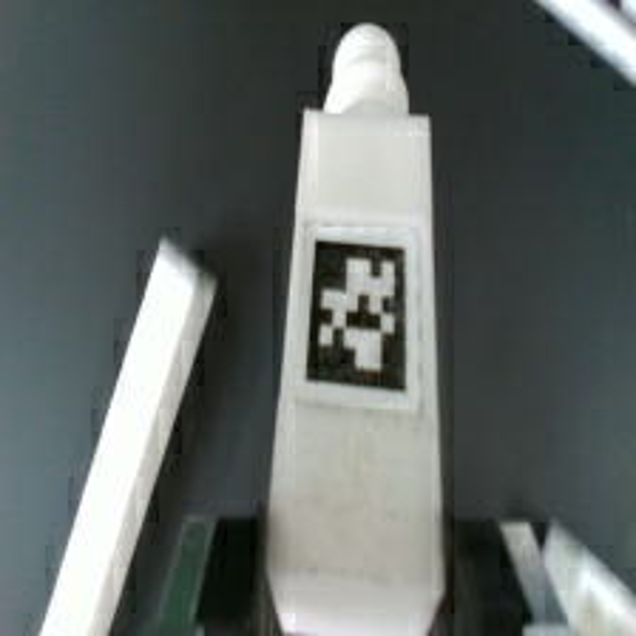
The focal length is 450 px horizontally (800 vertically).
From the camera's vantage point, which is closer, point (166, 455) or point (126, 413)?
point (126, 413)

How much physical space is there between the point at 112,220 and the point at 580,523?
0.262 m

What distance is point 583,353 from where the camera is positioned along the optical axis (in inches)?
9.04

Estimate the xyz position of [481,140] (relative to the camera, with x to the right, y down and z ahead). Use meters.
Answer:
(0.082, -0.050, 0.233)

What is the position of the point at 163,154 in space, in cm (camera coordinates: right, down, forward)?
(-8.6, -4.8, 24.4)

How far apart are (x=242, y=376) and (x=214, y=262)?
0.124ft

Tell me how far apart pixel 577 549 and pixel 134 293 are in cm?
24.3

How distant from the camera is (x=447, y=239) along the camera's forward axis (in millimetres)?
234

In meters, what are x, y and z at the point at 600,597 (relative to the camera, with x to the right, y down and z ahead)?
(0.136, 0.078, 0.219)

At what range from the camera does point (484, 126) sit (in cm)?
23.3

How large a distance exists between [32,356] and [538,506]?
273 millimetres

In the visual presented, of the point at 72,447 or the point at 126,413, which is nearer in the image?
the point at 126,413

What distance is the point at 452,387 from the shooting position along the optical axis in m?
0.234

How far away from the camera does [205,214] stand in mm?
242

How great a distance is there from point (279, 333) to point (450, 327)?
0.294 feet

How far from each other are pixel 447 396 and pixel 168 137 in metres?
0.168

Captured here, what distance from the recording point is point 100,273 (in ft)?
0.805

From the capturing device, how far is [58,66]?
0.248 metres

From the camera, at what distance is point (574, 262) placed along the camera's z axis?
9.07 inches

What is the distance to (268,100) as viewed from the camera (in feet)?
0.789
